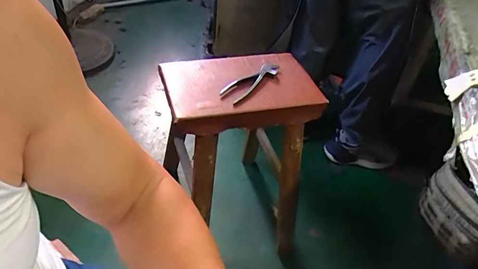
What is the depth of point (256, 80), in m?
0.95
